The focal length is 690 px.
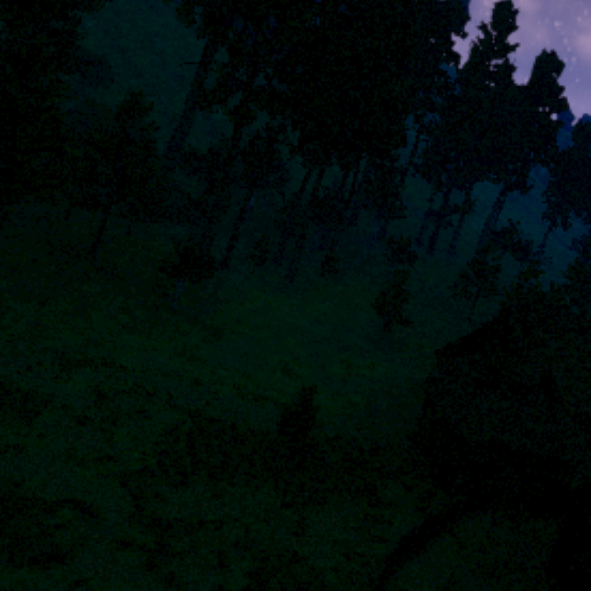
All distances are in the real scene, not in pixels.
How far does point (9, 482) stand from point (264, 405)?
14332 millimetres

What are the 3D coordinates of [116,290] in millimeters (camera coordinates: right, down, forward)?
(-11134, -823, 47290)

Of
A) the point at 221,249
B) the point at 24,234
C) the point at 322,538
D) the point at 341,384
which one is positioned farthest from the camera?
the point at 221,249

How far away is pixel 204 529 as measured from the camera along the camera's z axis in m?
27.1

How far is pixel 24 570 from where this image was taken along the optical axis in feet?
75.9

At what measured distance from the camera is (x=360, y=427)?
39.8 meters

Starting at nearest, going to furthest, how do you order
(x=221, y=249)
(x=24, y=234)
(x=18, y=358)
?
(x=18, y=358) < (x=24, y=234) < (x=221, y=249)

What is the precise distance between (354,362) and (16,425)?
23.2m

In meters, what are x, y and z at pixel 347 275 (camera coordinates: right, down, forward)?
(5.83, -2.47, 71.65)

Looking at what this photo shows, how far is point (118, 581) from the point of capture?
23.6 metres

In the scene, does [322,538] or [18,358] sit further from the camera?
[18,358]

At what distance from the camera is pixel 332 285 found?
67892 mm

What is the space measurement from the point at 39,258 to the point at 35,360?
39.1ft

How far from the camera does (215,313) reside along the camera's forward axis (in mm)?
50643

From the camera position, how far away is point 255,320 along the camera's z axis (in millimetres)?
52374

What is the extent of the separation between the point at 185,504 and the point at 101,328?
16999mm

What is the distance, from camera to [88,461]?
2963 centimetres

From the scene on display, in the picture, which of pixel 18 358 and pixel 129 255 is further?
pixel 129 255

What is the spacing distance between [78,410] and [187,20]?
31500 millimetres

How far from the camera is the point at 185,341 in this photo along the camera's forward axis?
45276mm

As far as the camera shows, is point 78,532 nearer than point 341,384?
Yes

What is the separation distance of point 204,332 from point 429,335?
24.0 m

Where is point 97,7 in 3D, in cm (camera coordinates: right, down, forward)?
(-1802, -2674, 6244)
